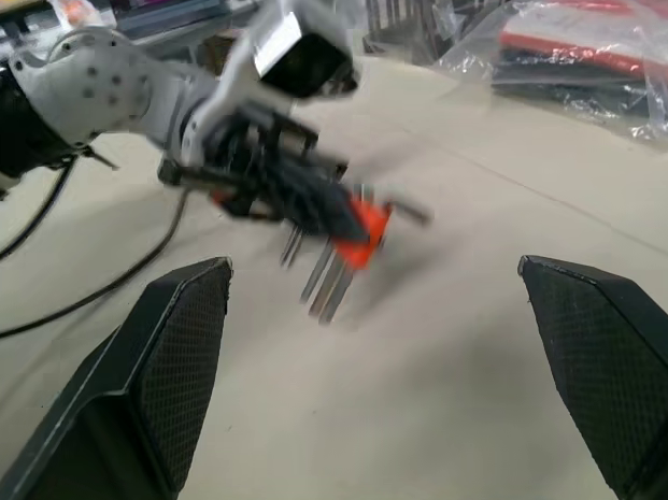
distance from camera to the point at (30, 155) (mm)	261
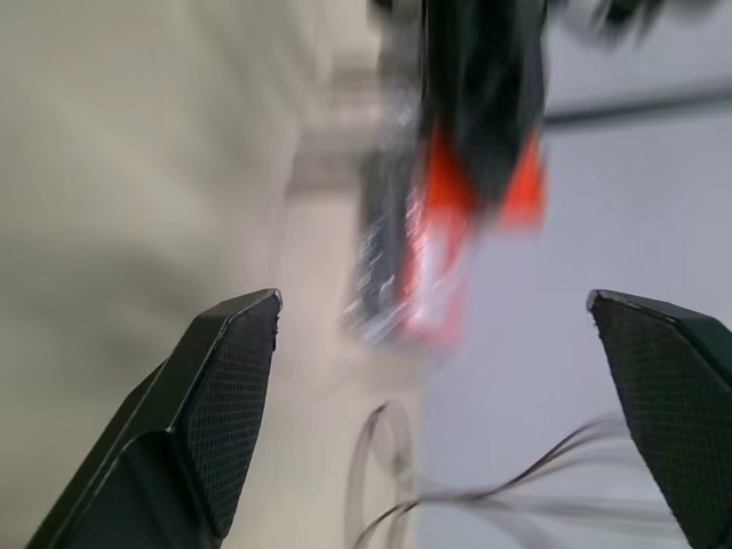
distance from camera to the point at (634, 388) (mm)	85
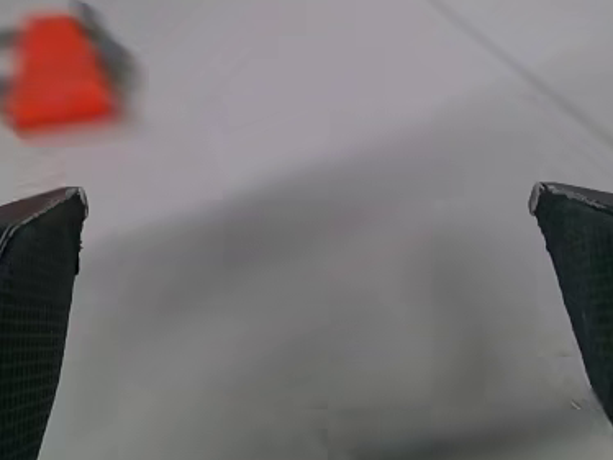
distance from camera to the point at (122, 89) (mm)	189
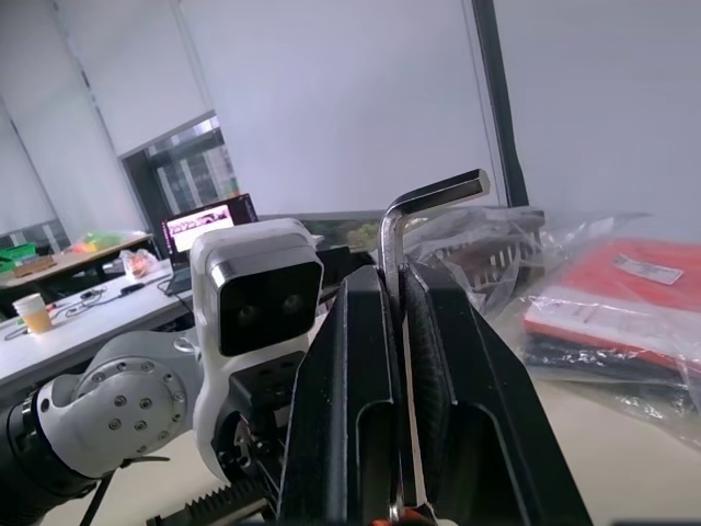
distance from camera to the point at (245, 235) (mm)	161
